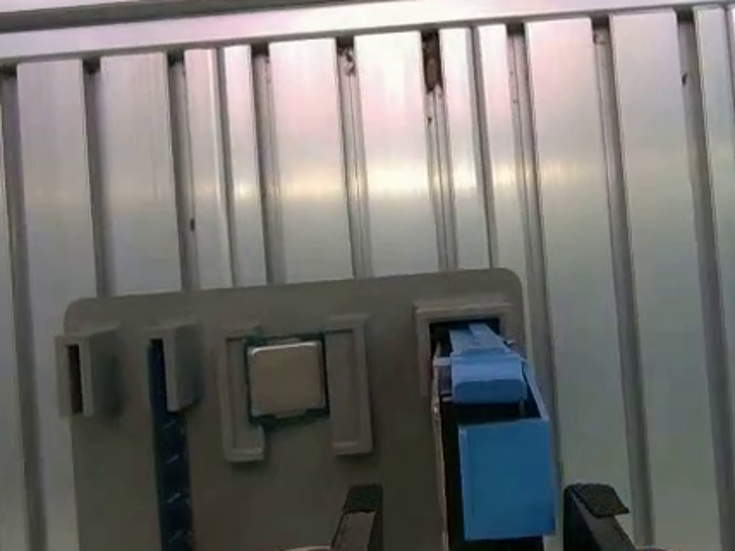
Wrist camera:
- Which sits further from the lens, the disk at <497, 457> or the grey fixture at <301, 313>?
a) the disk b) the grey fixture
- b) the grey fixture
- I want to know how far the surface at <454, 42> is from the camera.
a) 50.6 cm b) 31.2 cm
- b) 31.2 cm
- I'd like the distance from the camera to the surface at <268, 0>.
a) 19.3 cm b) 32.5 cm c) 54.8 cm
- b) 32.5 cm
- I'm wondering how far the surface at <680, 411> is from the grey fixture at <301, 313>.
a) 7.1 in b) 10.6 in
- a) 7.1 in
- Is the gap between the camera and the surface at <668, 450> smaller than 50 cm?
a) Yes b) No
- a) Yes
